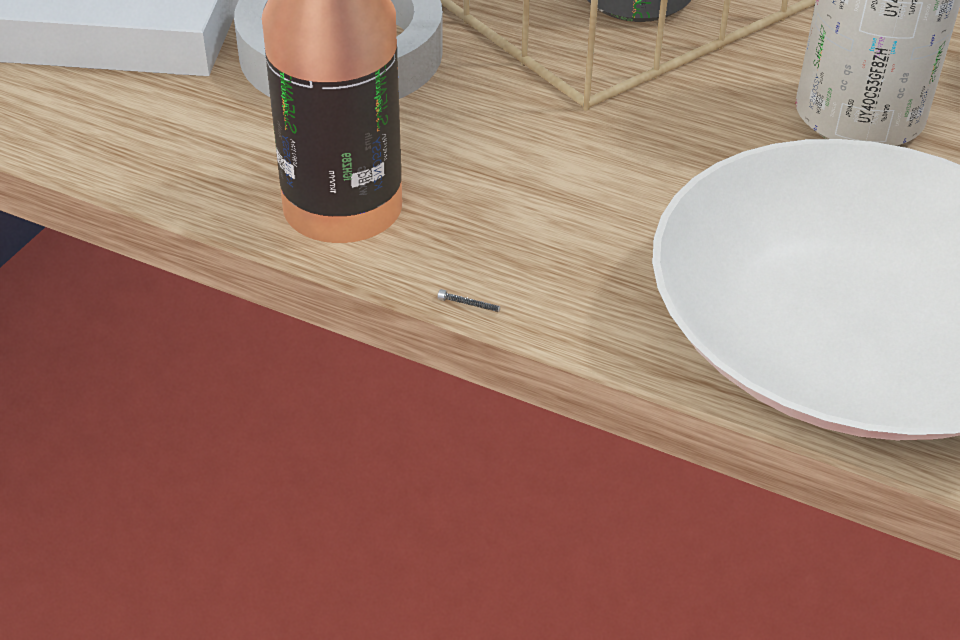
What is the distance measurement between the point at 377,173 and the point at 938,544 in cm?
26.9

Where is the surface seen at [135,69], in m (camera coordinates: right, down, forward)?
(-0.173, -0.126, 0.699)

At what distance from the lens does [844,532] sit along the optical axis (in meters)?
1.351

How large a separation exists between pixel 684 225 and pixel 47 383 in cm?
106.3

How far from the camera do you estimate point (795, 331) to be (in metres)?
0.566

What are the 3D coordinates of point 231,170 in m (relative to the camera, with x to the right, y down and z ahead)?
(-0.115, -0.069, 0.644)

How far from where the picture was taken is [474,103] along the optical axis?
0.684 meters

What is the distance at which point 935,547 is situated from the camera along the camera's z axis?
0.525m

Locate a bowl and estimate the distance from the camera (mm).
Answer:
[824,282], 587 mm

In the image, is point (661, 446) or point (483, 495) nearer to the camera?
point (661, 446)

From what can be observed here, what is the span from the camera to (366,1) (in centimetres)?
54.2

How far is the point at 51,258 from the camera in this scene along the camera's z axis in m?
1.624

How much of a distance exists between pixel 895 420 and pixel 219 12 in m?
0.393

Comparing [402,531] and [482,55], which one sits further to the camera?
[402,531]

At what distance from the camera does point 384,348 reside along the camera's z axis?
599mm

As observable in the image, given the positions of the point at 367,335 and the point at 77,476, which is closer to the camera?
the point at 367,335

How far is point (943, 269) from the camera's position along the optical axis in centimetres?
58.7

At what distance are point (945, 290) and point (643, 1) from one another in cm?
23.6
